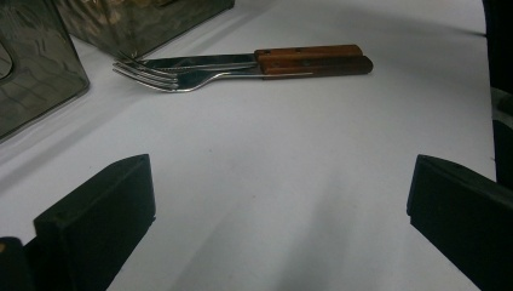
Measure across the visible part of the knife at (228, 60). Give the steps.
Actual size ≈ 17.7 cm
Edges: (151, 68), (359, 48)
Apparent size = sqrt((359 - 151)^2 + (68 - 48)^2) = 209 px
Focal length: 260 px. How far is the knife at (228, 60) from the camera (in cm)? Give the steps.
Depth = focal length * actual size / apparent size = 260 * 17.7 / 209 = 22.0 cm
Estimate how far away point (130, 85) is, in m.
0.191
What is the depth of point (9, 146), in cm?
14.8
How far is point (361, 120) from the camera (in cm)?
19.6
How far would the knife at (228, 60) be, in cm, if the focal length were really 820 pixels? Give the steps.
Depth = focal length * actual size / apparent size = 820 * 17.7 / 209 = 69.4 cm
